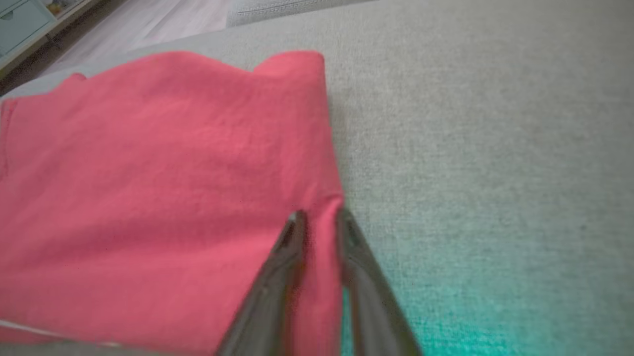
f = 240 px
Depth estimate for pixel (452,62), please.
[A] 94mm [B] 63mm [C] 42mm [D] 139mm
[D]
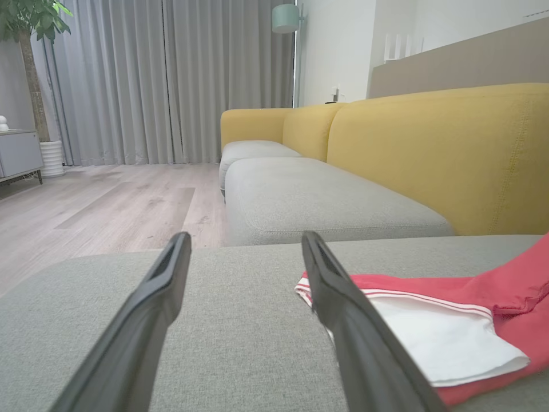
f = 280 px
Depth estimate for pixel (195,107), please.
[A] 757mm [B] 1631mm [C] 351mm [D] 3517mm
[D]
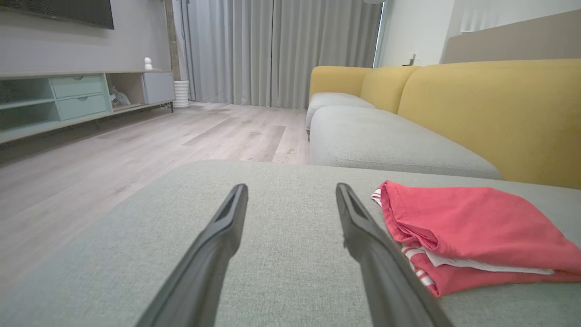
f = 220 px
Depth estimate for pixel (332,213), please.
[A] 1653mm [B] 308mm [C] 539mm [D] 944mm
[B]
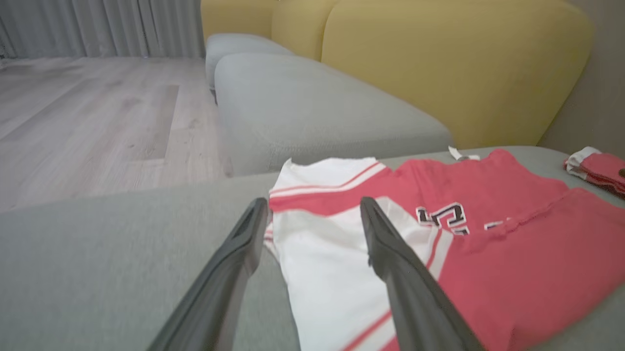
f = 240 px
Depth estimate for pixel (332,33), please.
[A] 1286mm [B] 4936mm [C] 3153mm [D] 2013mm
[A]
